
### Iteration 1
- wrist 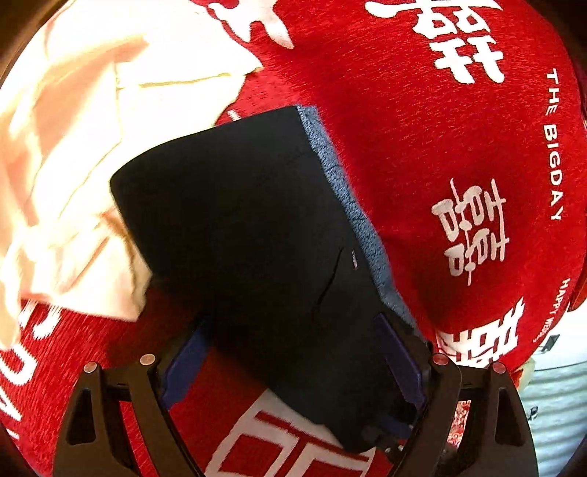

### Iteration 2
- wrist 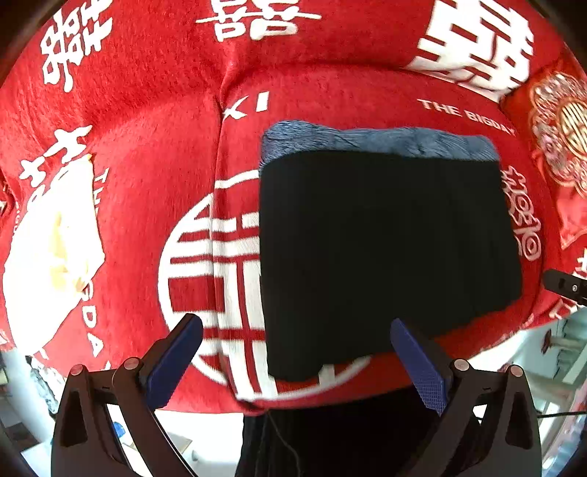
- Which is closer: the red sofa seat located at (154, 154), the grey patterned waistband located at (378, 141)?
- The grey patterned waistband.
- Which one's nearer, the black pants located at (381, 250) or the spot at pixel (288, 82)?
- The black pants located at (381, 250).
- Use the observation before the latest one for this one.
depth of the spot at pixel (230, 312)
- 12.1 cm.
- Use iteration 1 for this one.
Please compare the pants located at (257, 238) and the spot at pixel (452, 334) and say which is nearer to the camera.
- The pants located at (257, 238).
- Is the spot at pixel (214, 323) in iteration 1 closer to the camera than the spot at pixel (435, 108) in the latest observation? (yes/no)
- Yes.
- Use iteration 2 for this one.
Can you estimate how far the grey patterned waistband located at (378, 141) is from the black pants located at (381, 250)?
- 9.6 cm.
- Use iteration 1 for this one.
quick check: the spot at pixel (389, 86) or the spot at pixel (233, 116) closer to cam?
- The spot at pixel (233, 116).
